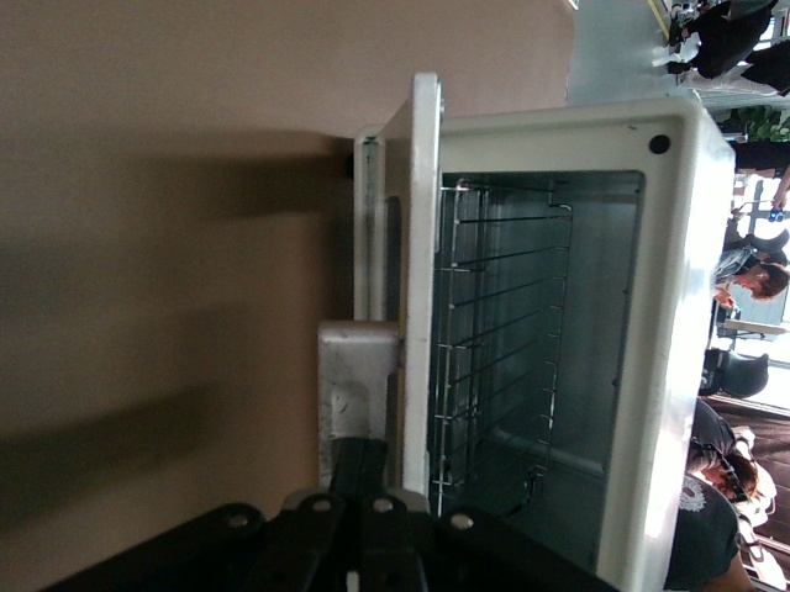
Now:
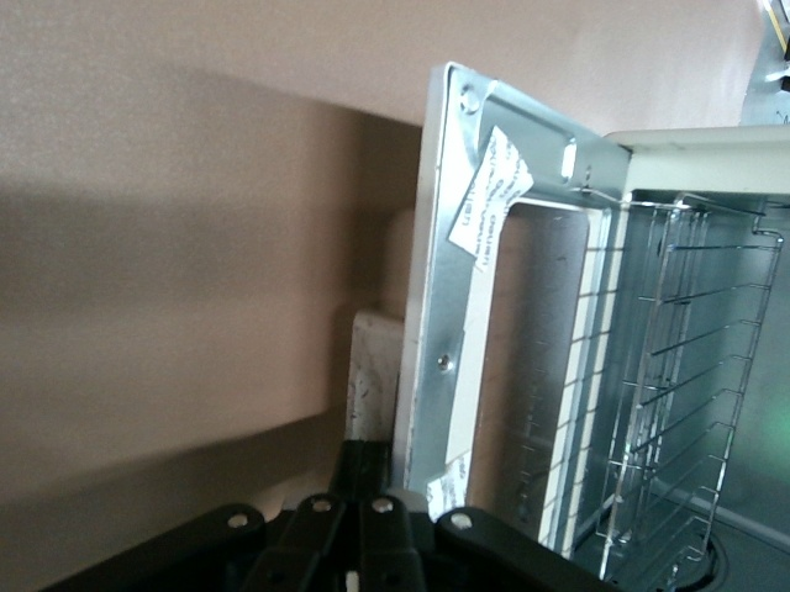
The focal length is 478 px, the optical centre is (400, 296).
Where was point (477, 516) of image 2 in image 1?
on the gripper
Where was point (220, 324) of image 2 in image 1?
out of view
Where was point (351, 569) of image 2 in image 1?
on the gripper
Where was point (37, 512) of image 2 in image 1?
out of view
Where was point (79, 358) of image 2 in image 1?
out of view
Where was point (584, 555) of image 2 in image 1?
hidden
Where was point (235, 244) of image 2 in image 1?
out of view
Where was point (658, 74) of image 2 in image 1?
[450, 72]
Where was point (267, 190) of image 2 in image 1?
out of view
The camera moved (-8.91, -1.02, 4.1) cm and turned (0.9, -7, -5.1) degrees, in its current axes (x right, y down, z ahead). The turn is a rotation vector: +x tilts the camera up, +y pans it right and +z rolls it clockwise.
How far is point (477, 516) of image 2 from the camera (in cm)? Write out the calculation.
Same point in image 1: it moves with the camera, so can't triangulate
Depth ≈ 10.1 cm
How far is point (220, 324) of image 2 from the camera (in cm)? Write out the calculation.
Same point in image 1: out of view, so can't triangulate
Depth ≈ 14.9 cm
